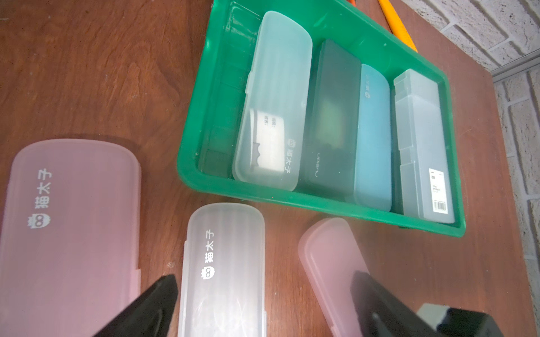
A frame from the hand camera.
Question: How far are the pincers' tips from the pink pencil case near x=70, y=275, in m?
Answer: 0.143 m

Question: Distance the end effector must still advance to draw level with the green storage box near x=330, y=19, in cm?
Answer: 24.2 cm

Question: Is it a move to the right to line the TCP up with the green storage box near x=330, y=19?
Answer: Yes

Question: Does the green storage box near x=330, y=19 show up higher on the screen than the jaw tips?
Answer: Yes

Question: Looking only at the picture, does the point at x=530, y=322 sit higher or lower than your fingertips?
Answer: Lower

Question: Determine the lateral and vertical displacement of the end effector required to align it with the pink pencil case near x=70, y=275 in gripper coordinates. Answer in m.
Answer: Left: 0.138 m and down: 0.032 m

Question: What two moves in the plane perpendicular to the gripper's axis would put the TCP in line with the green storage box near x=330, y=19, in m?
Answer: Right: 0.085 m and up: 0.145 m

